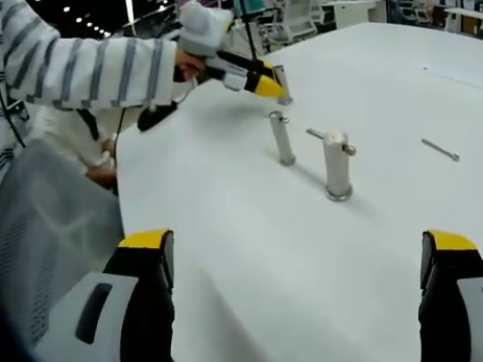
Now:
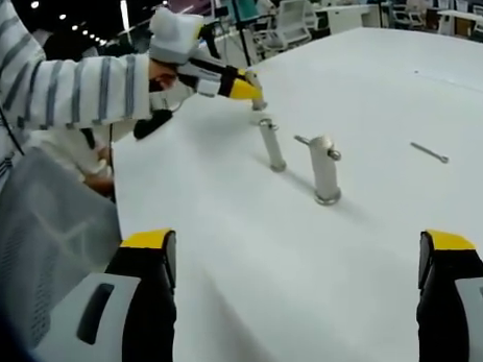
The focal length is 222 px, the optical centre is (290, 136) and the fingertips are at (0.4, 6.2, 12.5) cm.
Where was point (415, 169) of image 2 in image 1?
[425, 166]
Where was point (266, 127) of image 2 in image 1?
[276, 120]
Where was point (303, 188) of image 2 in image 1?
[313, 183]
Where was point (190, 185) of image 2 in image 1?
[195, 178]
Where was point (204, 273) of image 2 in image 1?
[203, 273]
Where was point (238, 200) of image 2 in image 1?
[245, 195]
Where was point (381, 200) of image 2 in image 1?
[391, 197]
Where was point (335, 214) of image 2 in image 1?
[344, 211]
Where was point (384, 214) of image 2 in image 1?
[394, 211]
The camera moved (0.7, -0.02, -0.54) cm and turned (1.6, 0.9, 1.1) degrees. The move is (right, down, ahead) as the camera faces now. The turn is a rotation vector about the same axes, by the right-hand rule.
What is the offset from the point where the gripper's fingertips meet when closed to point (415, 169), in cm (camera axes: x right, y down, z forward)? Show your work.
Same point in image 1: (425, 166)
Lens distortion: too large to triangulate
Depth by eye ≈ 20.8 cm
Right of the camera ≈ 13.3 cm
Down from the camera ≈ 3.5 cm
Offset = (right, down, depth) − fingertips = (13.3, 3.5, 20.8) − (0.4, 6.2, 12.5) = (12.9, -2.7, 8.3) cm
Between the fingers? no
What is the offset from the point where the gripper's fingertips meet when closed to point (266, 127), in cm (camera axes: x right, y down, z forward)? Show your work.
Same point in image 1: (276, 120)
Lens distortion: small
Corrected for the turn = (276, 120) rotated by (-1.6, -0.9, -1.1) degrees = (272, 127)
Parallax in x = 272 − 266 = 6 px, too small to triangulate
Depth by eye ≈ 22.1 cm
Right of the camera = (x − centre x) × depth / focal length = (266 − 290) × 22.1 / 222 = -2.4 cm
Down from the camera = (y − centre y) × depth / focal length = (127 − 136) × 22.1 / 222 = -0.9 cm
Offset = (right, down, depth) − fingertips = (-2.4, -0.9, 22.1) − (0.4, 6.2, 12.5) = (-2.8, -7.1, 9.6) cm
Between the fingers? no
